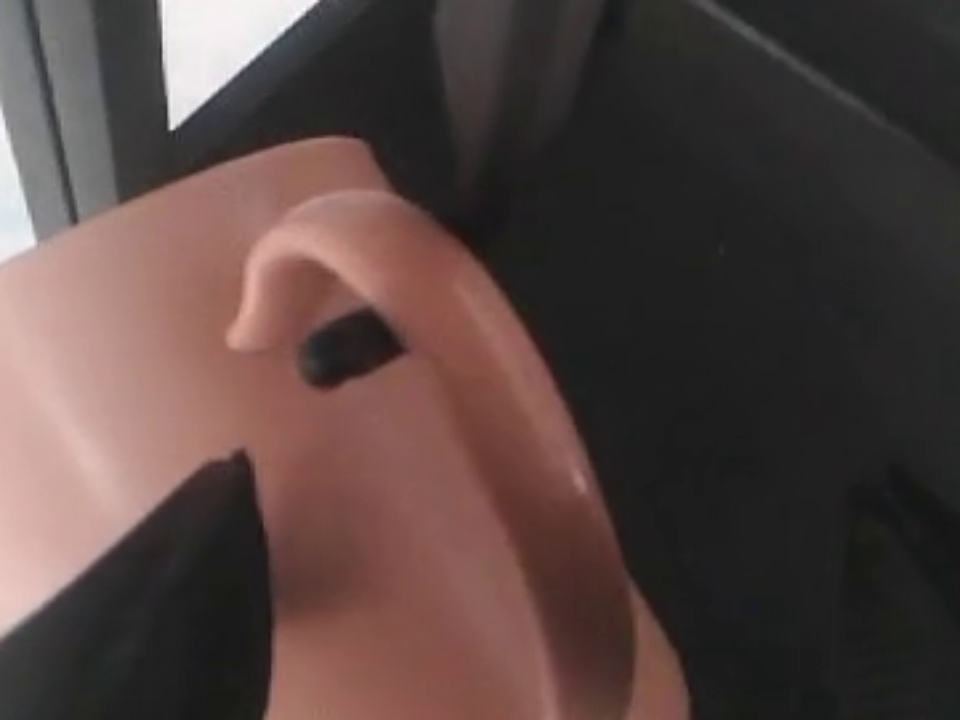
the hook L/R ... left
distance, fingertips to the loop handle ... 1 cm
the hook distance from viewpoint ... 12 cm
